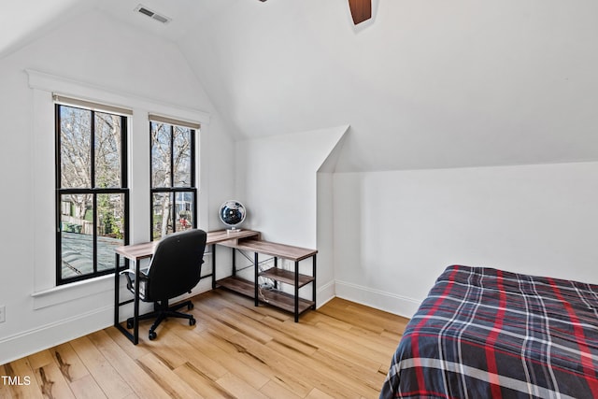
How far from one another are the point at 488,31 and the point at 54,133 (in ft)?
10.9

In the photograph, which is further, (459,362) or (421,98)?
(421,98)

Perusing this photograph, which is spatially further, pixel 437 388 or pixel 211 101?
pixel 211 101

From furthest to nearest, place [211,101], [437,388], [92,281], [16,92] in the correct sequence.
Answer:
[211,101] > [92,281] > [16,92] > [437,388]

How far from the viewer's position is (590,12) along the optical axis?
1468mm

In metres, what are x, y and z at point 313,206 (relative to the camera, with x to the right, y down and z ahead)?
(0.16, 0.07, 3.01)

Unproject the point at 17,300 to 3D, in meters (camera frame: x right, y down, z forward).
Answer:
(-2.18, 0.78, 2.08)

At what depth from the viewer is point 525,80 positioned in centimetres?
182

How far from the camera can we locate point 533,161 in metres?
2.18

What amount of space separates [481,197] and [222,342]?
263 cm

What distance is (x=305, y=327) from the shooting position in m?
2.59

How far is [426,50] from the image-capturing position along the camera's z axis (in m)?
1.93

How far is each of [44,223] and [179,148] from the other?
4.82ft

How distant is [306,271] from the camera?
3088 mm

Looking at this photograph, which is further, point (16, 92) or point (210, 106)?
point (210, 106)

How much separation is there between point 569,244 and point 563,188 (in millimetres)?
437

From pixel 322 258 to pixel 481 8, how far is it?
2506mm

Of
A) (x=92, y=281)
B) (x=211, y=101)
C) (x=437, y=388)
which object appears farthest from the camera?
(x=211, y=101)

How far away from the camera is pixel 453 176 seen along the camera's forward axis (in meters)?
2.54

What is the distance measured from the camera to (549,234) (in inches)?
84.7

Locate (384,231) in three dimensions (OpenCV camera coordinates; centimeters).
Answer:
(94, 35, 295)

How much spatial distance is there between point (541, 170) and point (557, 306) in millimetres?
1131

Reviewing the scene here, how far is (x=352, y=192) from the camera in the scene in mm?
3123
